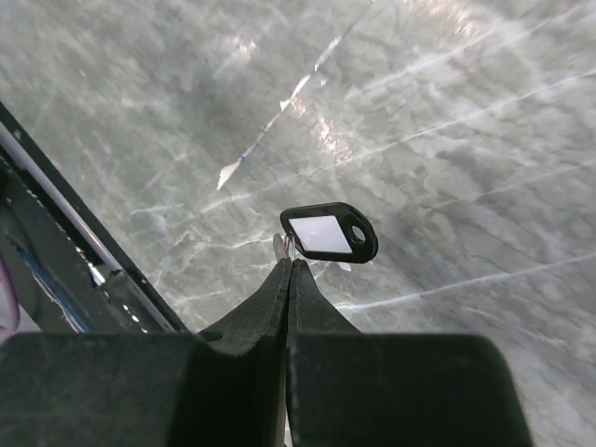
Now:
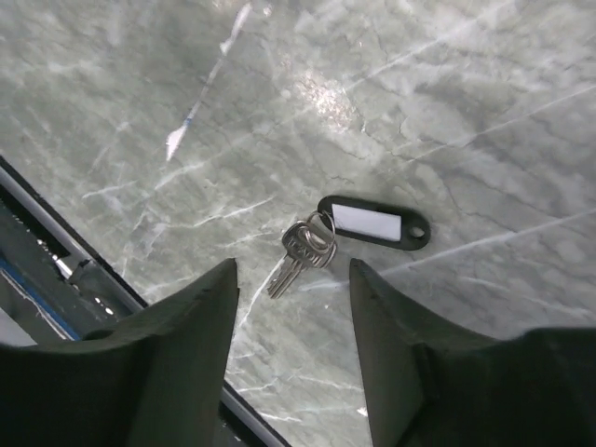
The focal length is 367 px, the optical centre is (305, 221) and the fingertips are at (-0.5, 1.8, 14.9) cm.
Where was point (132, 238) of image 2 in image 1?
[171, 253]
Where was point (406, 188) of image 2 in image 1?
[423, 230]
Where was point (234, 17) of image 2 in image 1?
[295, 83]
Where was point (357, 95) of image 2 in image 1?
[389, 154]
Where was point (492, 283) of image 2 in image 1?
[488, 314]
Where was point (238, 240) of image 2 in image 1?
[272, 263]
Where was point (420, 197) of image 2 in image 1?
[434, 239]
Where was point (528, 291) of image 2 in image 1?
[517, 322]
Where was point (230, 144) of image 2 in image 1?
[277, 181]
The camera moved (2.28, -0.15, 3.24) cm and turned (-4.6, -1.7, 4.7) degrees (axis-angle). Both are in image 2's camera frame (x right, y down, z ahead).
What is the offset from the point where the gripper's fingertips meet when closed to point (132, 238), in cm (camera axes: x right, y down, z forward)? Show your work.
Same point in image 1: (171, 253)
Lens distortion: small
Without the rotation = (171, 253) rotated by (4.6, 1.7, -4.7) degrees = (186, 234)
Disparity in x = 186 - 132 = 54 px
Pixels from centre = 186 - 305 = -119 px
Depth = (focal length * move right - pixels from centre * move ahead) / disparity = (367 * 2.28 - (-119) * 3.24) / 54 = (836.76 - (-385.56)) / 54 = 1222.32 / 54 = 22.6 cm
Right of the camera = (x - centre x) * depth / focal length = (132 - 305) * 22.6 / 367 = -10.7 cm
Down from the camera = (y - centre y) * depth / focal length = (238 - 221) * 22.6 / 367 = 1.0 cm
Offset = (right, down, depth) - fingertips = (-10.7, 1.0, 22.6) - (-0.5, 1.8, 14.9) = (-10.2, -0.8, 7.7) cm
Between the fingers? no
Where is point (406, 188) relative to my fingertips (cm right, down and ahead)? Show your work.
Same point in image 1: (423, 230)
Lens distortion: small
Without the rotation = (423, 230) rotated by (4.6, 1.7, -4.7) degrees = (435, 190)
Disparity in x = 435 - 406 = 29 px
Pixels from centre = 435 - 305 = 130 px
Depth = (focal length * move right - pixels from centre * move ahead) / disparity = (367 * 2.28 - 130 * 3.24) / 29 = (836.76 - 421.2) / 29 = 415.56 / 29 = 14.3 cm
Right of the camera = (x - centre x) * depth / focal length = (406 - 305) * 14.3 / 367 = 3.9 cm
Down from the camera = (y - centre y) * depth / focal length = (188 - 221) * 14.3 / 367 = -1.3 cm
Offset = (right, down, depth) - fingertips = (3.9, -1.3, 14.3) - (-0.5, 1.8, 14.9) = (4.4, -3.1, -0.6) cm
Between the fingers? no
